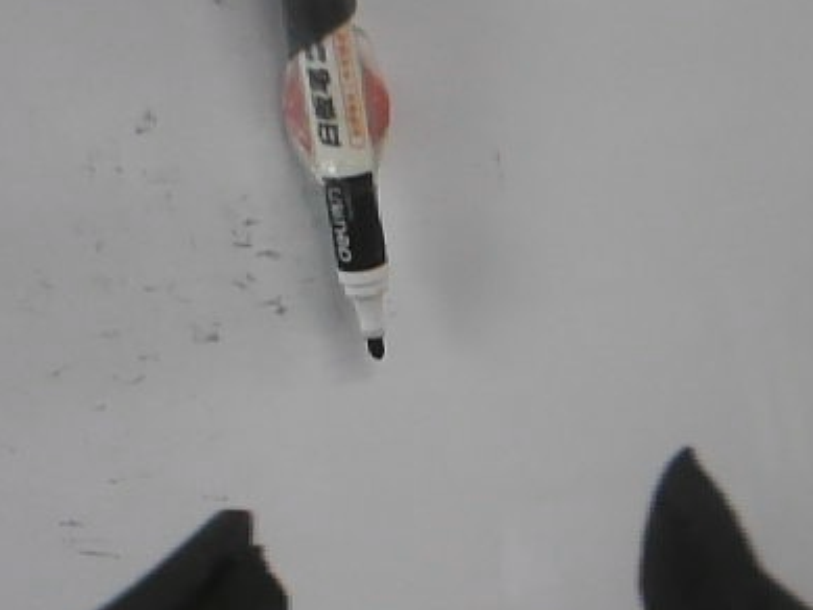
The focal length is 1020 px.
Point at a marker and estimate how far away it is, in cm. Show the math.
Position in the image: (335, 103)
Endpoints: (290, 129), (387, 119)
Size in pixels = sqrt((387 - 290)**2 + (129 - 119)**2) = 98 px
Actual size ~ 2.7 cm
Distance = focal length * actual size / size in pixels = 1020 * 2.7 / 98 = 28.1 cm
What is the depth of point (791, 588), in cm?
37.2
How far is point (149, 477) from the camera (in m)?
0.333
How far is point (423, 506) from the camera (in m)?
0.346
